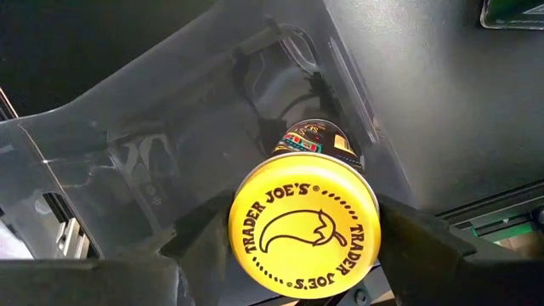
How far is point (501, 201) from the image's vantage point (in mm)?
176

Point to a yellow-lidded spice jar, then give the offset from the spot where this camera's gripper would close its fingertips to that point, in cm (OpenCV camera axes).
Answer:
(303, 224), offset (-0.3, 0.1, -3.1)

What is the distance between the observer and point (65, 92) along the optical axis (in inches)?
8.67

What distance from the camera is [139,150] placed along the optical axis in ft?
0.715

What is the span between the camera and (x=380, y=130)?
180 millimetres

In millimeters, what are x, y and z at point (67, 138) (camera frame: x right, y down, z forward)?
(-175, -15, 229)

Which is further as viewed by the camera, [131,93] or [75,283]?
[131,93]

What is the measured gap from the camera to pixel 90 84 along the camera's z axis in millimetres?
214

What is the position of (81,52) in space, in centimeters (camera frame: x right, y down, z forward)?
(-15.1, -8.0, 21.0)

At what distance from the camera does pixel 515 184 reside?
172mm

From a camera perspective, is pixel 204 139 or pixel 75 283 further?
pixel 204 139

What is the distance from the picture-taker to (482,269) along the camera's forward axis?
0.053 metres

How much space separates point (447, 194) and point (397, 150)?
4.4 cm

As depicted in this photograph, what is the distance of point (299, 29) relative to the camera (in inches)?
6.96

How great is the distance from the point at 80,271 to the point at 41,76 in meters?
0.261

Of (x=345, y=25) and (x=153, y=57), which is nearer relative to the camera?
(x=345, y=25)

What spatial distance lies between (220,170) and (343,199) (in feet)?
0.476

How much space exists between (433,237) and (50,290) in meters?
0.075
